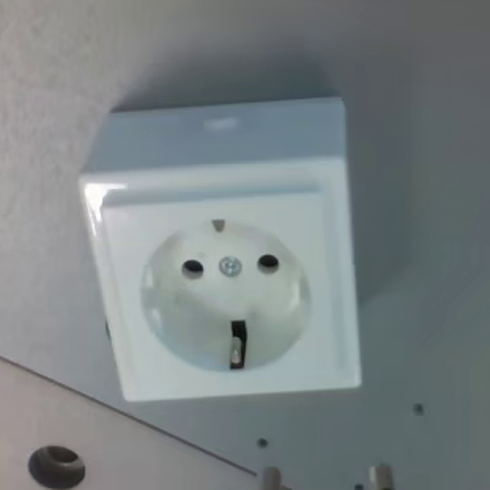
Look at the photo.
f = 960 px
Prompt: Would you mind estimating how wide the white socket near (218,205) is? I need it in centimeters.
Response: about 6.0 cm

